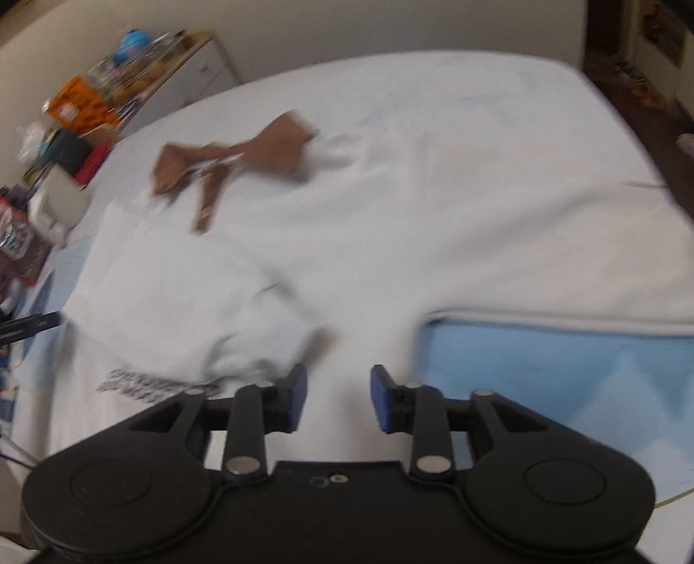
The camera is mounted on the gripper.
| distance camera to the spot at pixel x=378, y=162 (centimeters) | 29.7 |
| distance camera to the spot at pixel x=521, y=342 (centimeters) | 19.7 |
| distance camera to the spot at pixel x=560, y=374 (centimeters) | 18.0 |
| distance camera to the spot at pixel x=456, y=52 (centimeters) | 36.5 |
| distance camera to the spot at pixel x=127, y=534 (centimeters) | 3.3 |
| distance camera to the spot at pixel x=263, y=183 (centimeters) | 32.9 |
